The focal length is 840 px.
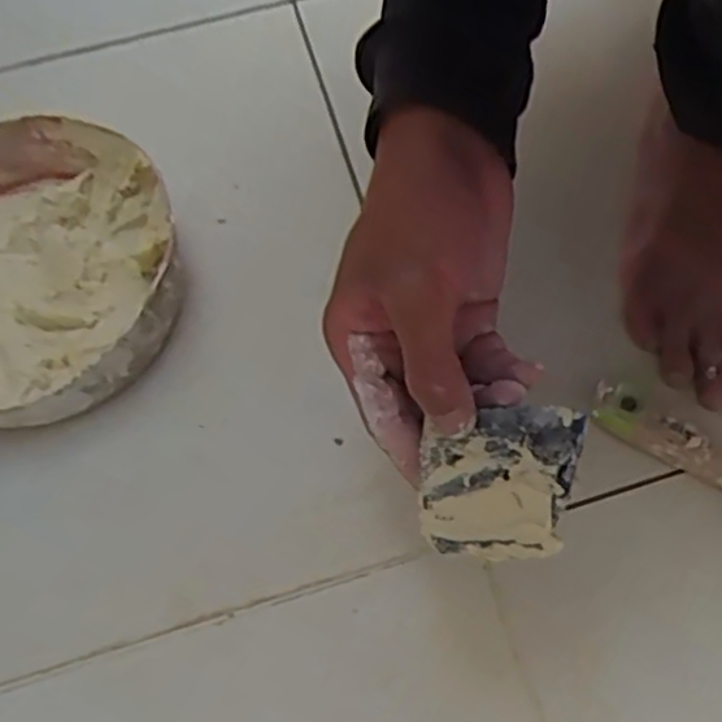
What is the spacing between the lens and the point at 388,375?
0.36 m

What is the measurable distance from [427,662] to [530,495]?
12.6 centimetres

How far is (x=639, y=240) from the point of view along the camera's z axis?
1.511 feet

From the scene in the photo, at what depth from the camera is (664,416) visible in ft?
1.35

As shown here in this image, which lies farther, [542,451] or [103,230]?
[103,230]

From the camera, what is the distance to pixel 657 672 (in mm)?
374

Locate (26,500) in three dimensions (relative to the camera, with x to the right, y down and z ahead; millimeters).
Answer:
(-174, 76, 472)

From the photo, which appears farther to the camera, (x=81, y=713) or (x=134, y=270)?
(x=134, y=270)

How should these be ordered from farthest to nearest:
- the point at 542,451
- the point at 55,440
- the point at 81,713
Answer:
the point at 55,440
the point at 81,713
the point at 542,451

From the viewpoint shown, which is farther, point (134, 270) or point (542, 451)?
point (134, 270)

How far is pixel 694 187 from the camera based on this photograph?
44.8 centimetres

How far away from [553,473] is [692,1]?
254 mm

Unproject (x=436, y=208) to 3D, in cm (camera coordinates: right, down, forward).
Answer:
(3.0, -5.6, 32.6)

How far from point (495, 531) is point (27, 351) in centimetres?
28.5

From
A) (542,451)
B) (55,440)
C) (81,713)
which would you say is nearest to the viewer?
(542,451)

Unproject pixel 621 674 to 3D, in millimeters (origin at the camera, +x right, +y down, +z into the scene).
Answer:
(125, 151, 377)

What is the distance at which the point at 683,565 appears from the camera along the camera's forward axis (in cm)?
39.7

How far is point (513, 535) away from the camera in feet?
1.02

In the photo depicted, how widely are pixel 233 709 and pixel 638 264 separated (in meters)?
0.31

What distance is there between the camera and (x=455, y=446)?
0.34 meters

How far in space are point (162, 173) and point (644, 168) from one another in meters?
0.27

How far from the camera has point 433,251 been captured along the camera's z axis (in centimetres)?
32.3

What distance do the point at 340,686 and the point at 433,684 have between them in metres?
0.04
